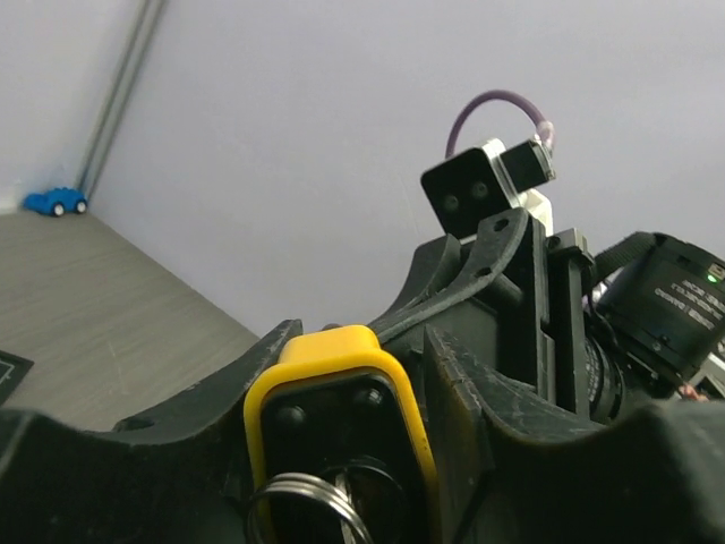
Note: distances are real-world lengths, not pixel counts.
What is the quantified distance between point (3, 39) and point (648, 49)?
2.884 feet

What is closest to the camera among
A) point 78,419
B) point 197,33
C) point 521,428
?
point 521,428

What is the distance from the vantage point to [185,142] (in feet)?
2.884

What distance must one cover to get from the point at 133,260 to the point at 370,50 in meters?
0.547

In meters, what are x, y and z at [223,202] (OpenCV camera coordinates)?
(-0.249, -0.125, 0.882)

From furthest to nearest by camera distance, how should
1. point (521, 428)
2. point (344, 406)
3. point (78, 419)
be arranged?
1. point (78, 419)
2. point (344, 406)
3. point (521, 428)

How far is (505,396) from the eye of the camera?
88 mm

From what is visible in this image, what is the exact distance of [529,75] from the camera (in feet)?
2.315

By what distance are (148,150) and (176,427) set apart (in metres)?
0.940

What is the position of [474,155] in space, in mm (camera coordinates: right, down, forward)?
(54, -56, 237)

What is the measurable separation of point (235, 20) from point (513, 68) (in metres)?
0.459

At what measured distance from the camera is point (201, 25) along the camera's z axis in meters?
0.827

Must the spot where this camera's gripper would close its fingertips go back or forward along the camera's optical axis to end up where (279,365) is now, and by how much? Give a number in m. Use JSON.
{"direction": "back", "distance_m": 0.047}

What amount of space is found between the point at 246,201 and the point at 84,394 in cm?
41.0

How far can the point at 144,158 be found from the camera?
2.983 ft

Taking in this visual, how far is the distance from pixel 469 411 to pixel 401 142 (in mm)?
733

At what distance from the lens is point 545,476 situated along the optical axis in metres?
0.049

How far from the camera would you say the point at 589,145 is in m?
0.702

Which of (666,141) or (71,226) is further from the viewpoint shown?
(71,226)

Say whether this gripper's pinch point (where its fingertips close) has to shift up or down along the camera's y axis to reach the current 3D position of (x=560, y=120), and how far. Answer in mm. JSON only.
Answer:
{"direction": "up", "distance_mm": 239}

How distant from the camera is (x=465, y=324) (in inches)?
6.79

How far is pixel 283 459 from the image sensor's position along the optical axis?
0.099m

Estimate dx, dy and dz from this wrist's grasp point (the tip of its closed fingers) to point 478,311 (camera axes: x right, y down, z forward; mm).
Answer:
(43, -4, 30)

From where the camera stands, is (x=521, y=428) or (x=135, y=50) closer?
(x=521, y=428)

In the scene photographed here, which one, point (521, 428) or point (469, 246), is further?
point (469, 246)

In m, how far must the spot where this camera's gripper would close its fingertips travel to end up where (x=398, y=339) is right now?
0.012

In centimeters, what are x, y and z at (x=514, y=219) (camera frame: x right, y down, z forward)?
(6.2, -2.2, 19.9)
